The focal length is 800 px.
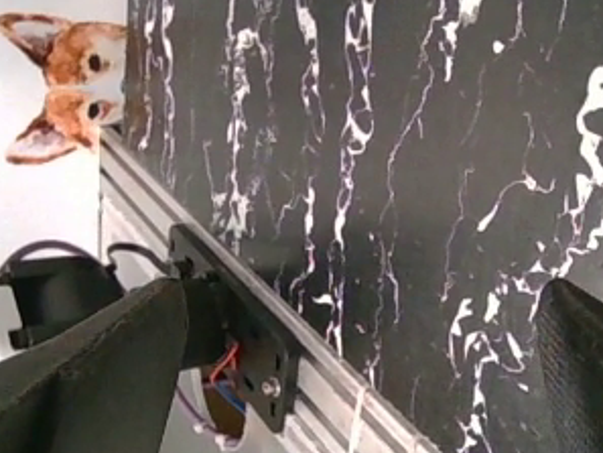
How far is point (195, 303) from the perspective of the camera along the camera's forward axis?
1.812 ft

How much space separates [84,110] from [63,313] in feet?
1.167

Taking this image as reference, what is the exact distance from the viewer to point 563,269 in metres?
0.303

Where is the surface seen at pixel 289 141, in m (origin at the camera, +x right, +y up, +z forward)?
(-0.007, 0.052, 0.486)

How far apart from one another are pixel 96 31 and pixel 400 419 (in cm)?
52.8

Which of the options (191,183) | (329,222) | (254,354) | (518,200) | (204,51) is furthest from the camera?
(191,183)

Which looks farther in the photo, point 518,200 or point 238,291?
point 238,291

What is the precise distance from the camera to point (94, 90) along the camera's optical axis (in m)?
0.803

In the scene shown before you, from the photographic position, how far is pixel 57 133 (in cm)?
80.3

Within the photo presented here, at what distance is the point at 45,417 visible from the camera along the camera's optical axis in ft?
0.291

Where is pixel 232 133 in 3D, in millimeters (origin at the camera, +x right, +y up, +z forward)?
(-47, 65, 555)

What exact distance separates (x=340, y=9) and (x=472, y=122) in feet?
0.392

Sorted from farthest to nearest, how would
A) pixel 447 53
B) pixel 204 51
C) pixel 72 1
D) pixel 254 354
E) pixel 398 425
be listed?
pixel 72 1, pixel 204 51, pixel 254 354, pixel 398 425, pixel 447 53

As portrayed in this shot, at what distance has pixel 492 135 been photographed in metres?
0.330

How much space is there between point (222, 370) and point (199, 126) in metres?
0.180

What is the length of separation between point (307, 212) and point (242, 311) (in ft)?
0.349

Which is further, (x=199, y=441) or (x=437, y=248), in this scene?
(x=199, y=441)

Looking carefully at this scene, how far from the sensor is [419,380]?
396mm

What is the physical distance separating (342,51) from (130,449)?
0.332 metres

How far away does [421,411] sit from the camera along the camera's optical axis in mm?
398

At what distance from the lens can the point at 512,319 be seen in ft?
1.089

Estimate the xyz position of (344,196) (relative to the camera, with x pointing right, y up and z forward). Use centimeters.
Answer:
(2.4, 1.7, 43.8)

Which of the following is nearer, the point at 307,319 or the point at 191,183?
the point at 307,319
